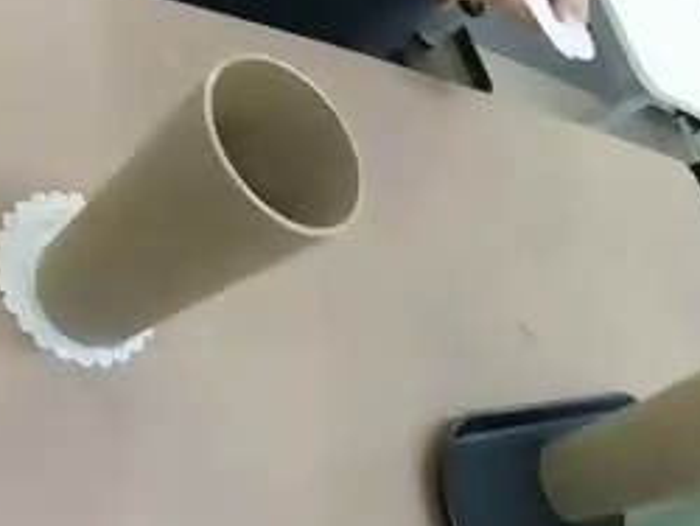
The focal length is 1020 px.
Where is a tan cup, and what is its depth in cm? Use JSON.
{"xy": [253, 116], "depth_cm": 44.7}
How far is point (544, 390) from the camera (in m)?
0.797
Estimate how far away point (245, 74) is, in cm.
42.2
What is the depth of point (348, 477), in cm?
60.5
